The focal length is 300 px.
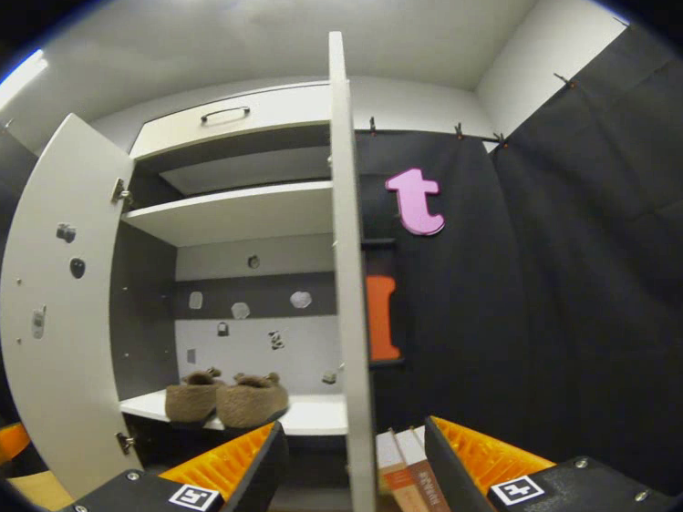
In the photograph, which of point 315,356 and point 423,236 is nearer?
point 315,356

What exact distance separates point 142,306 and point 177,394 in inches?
12.61

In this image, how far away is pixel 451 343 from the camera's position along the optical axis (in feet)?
2.534

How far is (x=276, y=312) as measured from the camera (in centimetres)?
71.8

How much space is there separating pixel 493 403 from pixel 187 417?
824 millimetres

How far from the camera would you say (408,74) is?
166.5 cm

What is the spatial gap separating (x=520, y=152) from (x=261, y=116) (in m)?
0.876

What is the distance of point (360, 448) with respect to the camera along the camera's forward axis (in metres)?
0.140

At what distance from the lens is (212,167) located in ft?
2.113

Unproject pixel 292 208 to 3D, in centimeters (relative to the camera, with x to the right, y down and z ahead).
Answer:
(-10.0, -11.2, 58.0)

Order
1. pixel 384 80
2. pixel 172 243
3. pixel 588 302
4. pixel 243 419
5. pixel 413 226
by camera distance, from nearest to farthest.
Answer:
pixel 243 419 → pixel 588 302 → pixel 172 243 → pixel 413 226 → pixel 384 80

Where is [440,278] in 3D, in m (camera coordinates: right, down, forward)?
(0.300, 0.072, 0.839)

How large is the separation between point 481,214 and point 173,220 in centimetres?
90.6

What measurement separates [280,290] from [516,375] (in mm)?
767

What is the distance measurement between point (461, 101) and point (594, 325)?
5.926 ft

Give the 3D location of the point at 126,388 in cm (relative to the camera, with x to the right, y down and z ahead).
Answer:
(-47.2, 30.4, 43.2)

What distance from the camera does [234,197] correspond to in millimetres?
503

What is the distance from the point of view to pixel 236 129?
1.714 ft

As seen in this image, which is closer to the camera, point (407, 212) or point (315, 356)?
point (315, 356)

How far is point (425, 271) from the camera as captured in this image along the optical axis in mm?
850

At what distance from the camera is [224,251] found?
76.8 cm

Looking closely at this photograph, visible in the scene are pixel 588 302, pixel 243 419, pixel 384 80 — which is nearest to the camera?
pixel 243 419

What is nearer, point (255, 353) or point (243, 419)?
point (243, 419)
